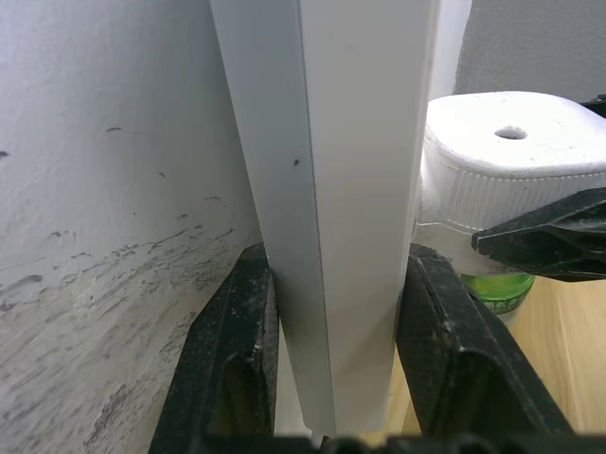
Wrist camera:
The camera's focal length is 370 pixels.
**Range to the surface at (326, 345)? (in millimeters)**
The camera is 85 mm from the surface at (326, 345).

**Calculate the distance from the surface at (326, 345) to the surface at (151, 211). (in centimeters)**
Straight line: 5.0 cm.

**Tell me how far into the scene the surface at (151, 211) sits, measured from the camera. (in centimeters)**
Around 8.4 cm.

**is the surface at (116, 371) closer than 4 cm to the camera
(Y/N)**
N

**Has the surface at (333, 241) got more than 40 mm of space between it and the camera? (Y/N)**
Y

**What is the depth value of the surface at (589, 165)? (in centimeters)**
The camera is 9.8 cm from the surface at (589, 165).

